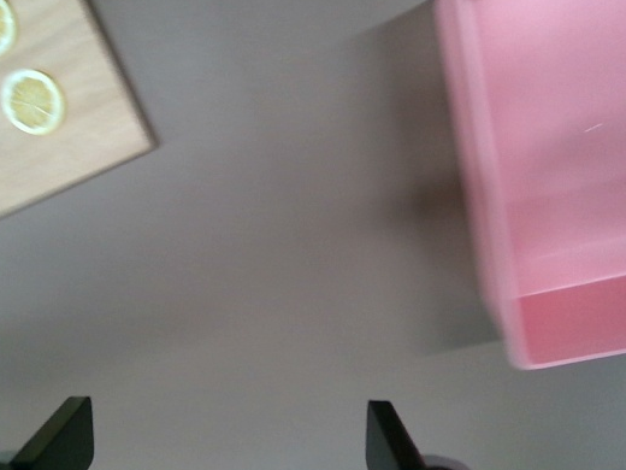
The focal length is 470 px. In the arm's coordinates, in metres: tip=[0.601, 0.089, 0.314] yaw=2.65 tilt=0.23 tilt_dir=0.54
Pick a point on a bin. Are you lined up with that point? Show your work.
Bin: pixel (551, 191)
Spot straight below the gripper: (287, 200)
Error right in the picture ≈ 0.248 m
Error up in the picture ≈ 0.012 m
Picture right, in the arm's axes = (cos(yaw), sin(yaw)) = (cos(2.65), sin(2.65)) = (-0.882, 0.472)
Picture up, in the arm's axes = (-sin(yaw), cos(yaw)) = (-0.472, -0.882)
Move = error right * picture right + error up * picture up = 0.248 * (-0.882, 0.472) + 0.012 * (-0.472, -0.882) = (-0.224, 0.106) m
Goal = tip + move = (0.601, 0.089) + (-0.224, 0.106) = (0.377, 0.195) m
Length of the move = sqrt((-0.224)^2 + 0.106^2) = 0.248 m
Lined up (within 0.02 m)? 0.248 >= 0.02, so no
